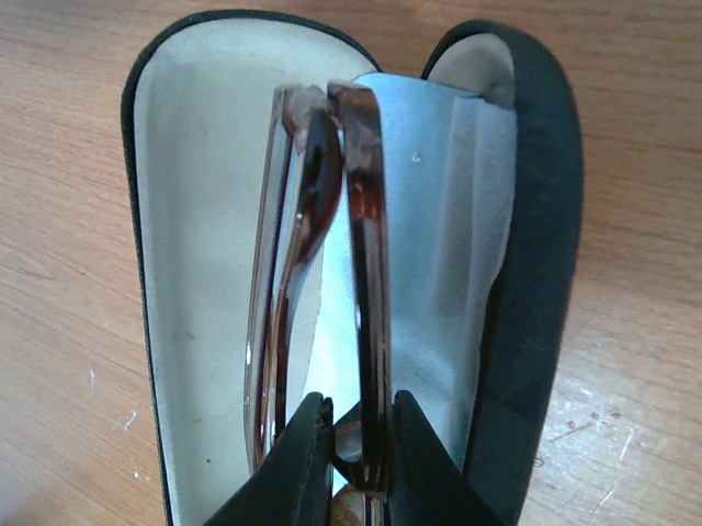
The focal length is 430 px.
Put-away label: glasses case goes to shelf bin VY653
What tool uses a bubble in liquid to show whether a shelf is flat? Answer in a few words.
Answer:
A spirit level
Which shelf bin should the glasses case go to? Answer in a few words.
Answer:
Shelf bin VY653
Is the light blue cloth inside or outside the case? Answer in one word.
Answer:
Inside
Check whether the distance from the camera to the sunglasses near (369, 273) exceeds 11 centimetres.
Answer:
No
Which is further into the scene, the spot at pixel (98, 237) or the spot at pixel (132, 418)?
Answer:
The spot at pixel (132, 418)
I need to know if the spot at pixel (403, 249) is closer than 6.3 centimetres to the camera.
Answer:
No
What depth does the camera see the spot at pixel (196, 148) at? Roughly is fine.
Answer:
9 centimetres
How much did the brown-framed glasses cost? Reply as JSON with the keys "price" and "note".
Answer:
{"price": null, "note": "The photo can't show what the glasses cost."}
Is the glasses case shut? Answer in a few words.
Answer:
No, it's open.
